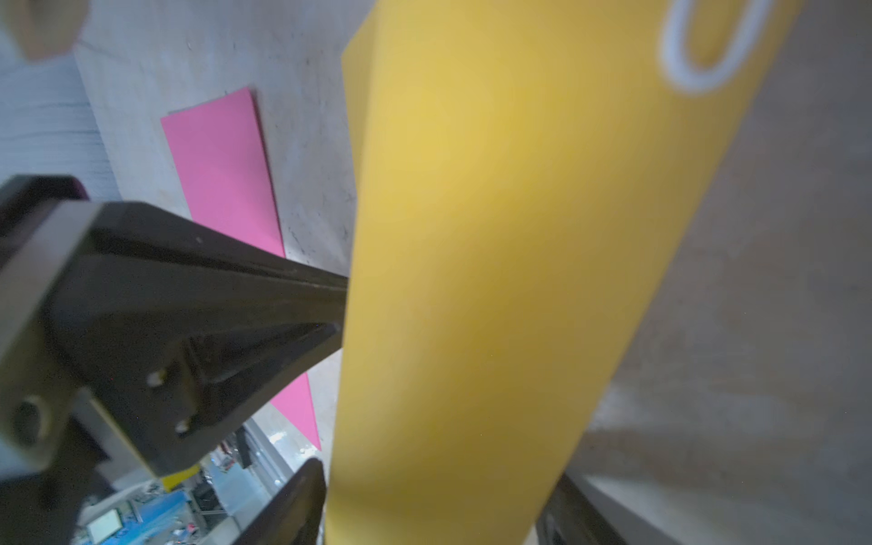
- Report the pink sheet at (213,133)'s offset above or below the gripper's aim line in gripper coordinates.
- Up by 8.5 centimetres.
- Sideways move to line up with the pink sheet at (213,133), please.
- Left by 12.6 centimetres.
